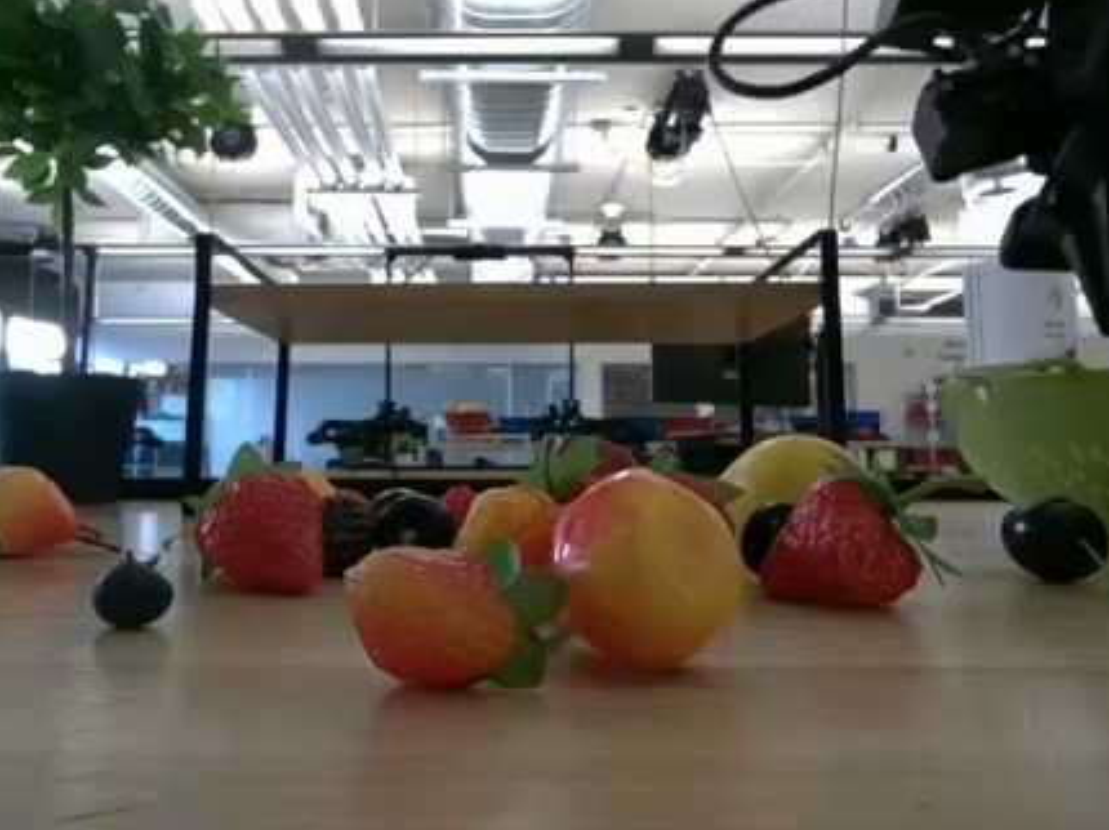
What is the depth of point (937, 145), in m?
0.400
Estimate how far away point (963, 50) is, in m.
0.377
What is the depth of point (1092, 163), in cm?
35.1
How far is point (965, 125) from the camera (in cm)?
38.5
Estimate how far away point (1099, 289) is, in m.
0.368
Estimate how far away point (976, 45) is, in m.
0.376
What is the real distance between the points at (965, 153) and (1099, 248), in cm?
7.3
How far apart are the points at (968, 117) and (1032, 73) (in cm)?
3.2
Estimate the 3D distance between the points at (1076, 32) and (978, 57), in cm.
5.5
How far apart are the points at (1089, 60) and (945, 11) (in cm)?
10.7
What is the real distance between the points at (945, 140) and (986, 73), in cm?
3.4
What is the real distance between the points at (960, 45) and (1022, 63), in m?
0.027
